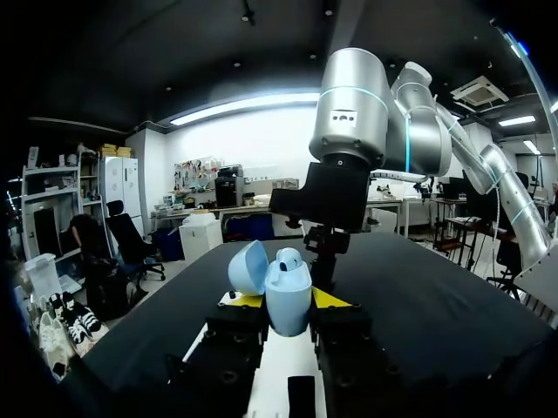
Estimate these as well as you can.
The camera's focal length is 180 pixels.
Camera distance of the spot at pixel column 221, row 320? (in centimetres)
Roughly 7.0 cm

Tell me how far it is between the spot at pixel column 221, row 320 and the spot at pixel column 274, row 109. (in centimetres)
Roughly 352.6 cm

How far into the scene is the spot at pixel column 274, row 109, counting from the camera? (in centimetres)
Roughly 292.0 cm

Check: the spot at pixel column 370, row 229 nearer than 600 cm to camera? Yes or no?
Yes

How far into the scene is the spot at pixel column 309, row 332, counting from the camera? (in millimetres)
Roughly 202 mm

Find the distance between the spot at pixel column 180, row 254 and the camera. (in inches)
Roughly 101.4 in

